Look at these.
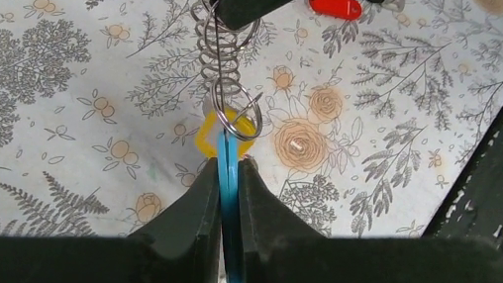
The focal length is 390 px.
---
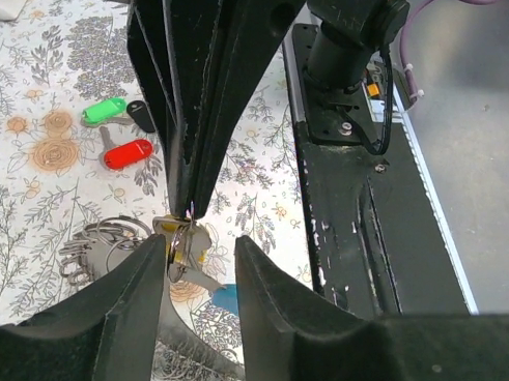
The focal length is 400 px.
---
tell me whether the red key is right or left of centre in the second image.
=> left
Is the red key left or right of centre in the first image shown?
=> right
